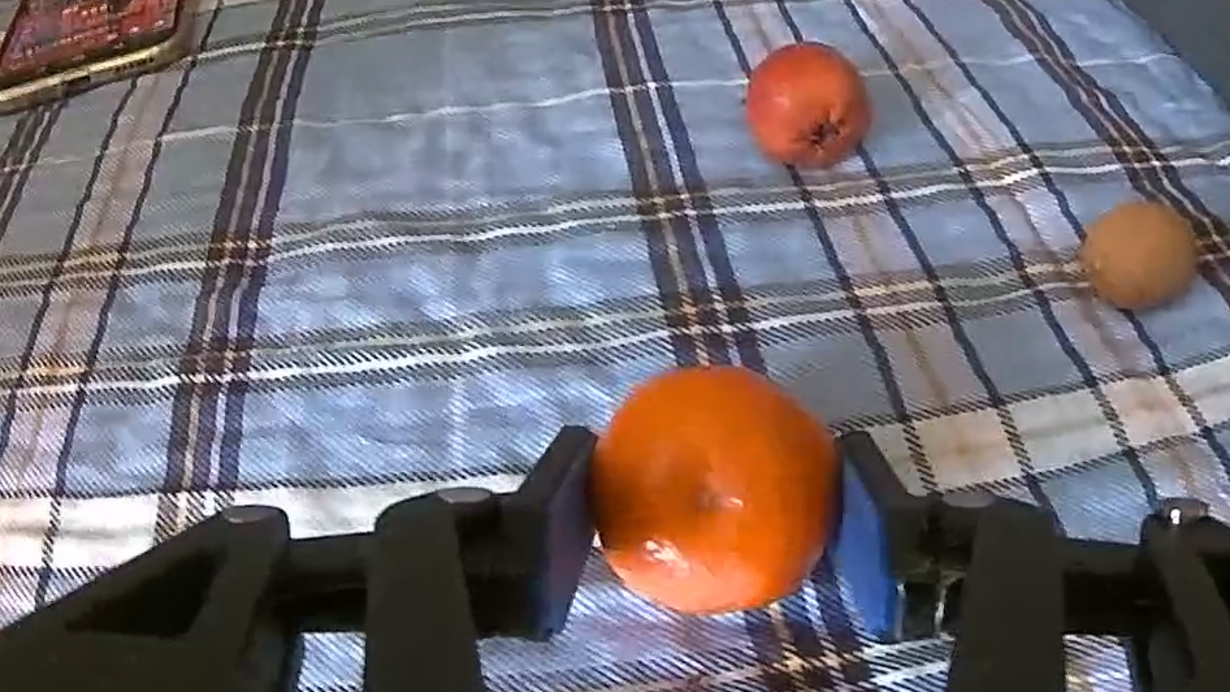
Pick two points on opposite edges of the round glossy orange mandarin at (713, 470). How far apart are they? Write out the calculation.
Actual size ≈ 3.6 cm
Edges: (702, 367), (729, 611)
Size in pixels = √((729 − 702)² + (611 − 367)²) = 245 px
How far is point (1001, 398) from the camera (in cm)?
18.6
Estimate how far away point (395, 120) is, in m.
0.254
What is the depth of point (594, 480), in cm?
13.7
